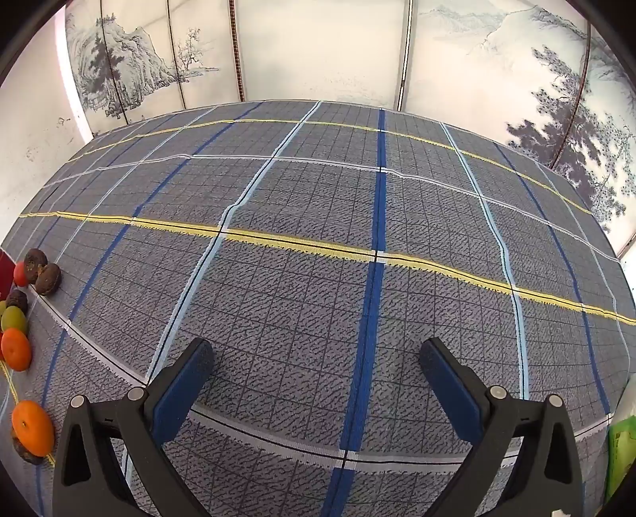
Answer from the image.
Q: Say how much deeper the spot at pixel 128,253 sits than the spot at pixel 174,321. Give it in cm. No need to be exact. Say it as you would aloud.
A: three centimetres
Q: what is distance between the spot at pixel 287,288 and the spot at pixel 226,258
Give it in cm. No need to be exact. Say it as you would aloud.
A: five centimetres
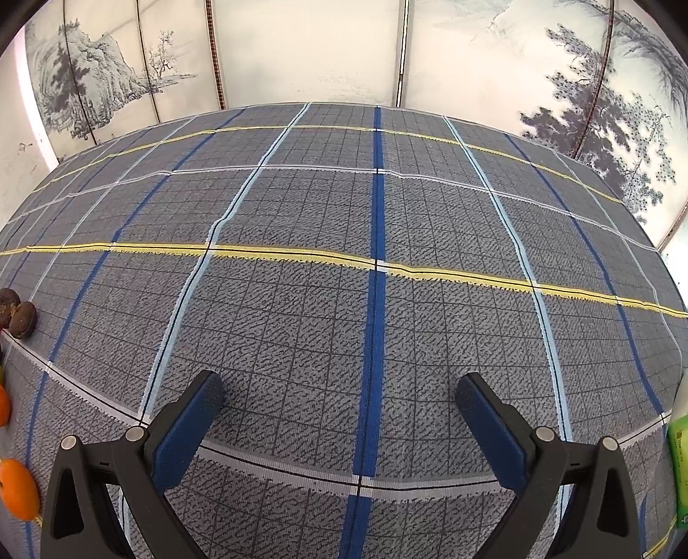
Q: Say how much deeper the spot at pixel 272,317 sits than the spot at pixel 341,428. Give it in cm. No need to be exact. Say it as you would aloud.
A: three centimetres
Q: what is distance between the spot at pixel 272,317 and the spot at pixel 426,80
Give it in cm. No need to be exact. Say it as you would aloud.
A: seventy centimetres
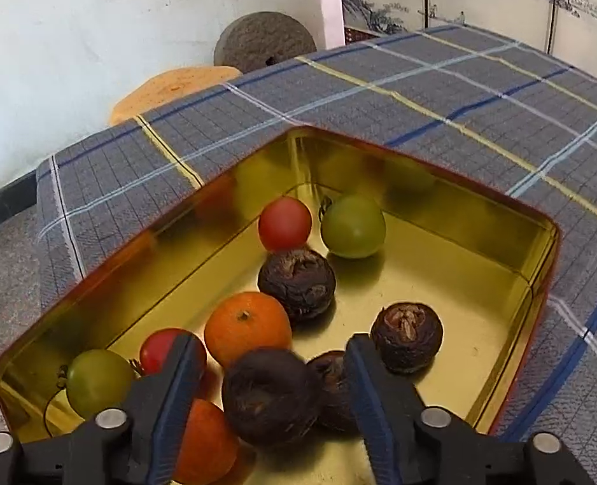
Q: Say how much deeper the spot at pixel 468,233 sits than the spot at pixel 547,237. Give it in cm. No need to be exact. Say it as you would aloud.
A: four centimetres
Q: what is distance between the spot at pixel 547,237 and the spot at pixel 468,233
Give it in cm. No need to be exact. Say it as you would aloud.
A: five centimetres
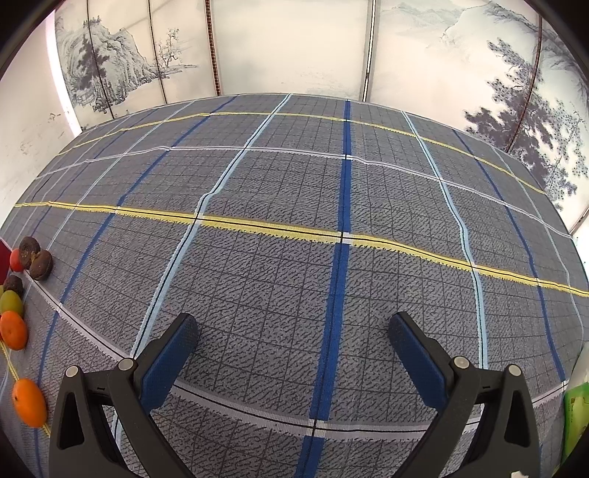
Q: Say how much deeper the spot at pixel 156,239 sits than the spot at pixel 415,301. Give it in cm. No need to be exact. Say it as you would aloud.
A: three centimetres
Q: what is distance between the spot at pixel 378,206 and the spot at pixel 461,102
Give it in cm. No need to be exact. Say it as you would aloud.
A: sixty-two centimetres
